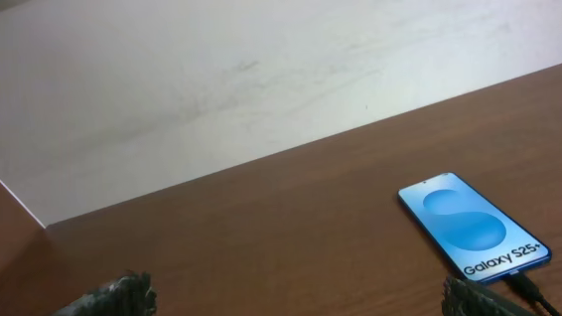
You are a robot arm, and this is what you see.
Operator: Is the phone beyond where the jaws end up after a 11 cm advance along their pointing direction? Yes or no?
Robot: yes
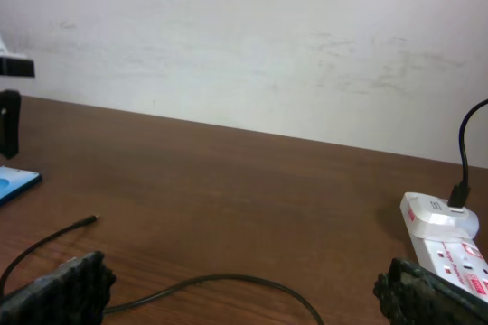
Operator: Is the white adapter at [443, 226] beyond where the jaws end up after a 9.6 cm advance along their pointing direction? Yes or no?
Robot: yes
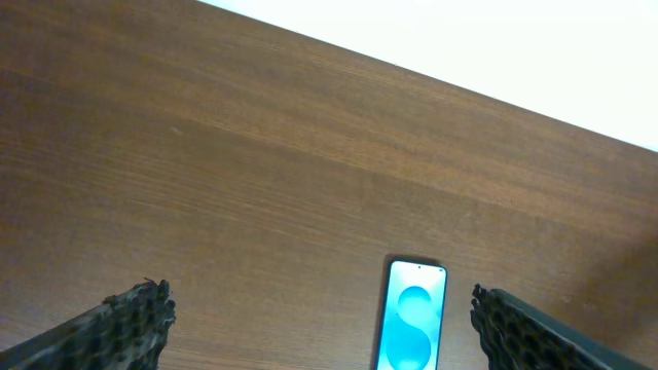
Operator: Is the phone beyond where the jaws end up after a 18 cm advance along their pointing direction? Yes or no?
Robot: yes
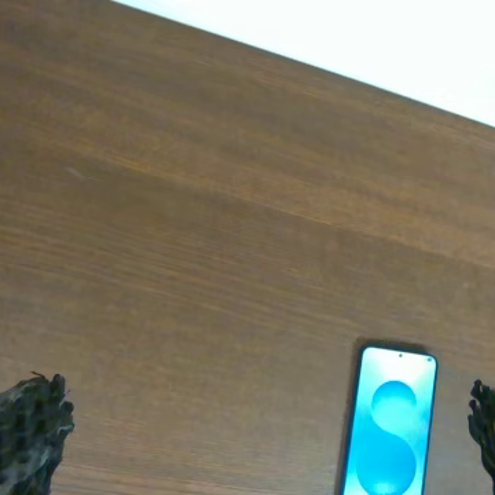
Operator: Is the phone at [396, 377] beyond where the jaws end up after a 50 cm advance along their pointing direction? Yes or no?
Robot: no
